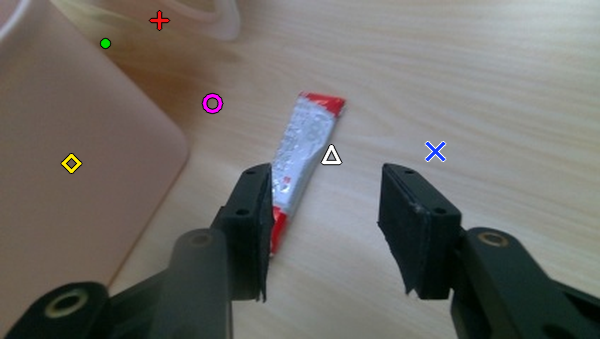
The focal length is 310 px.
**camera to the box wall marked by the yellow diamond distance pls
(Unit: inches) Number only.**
5.7

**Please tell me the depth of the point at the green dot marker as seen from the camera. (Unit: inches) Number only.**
11.7

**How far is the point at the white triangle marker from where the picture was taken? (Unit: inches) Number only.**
8.2

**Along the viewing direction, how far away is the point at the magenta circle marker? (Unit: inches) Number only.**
9.5

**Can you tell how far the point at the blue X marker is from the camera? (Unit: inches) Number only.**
7.7

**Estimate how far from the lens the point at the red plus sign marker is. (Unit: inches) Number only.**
10.7

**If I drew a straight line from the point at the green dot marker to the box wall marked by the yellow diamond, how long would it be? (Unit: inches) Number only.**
8.3

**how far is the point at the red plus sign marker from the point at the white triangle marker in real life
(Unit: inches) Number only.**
8.0

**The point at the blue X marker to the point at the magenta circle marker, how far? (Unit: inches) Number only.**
6.5

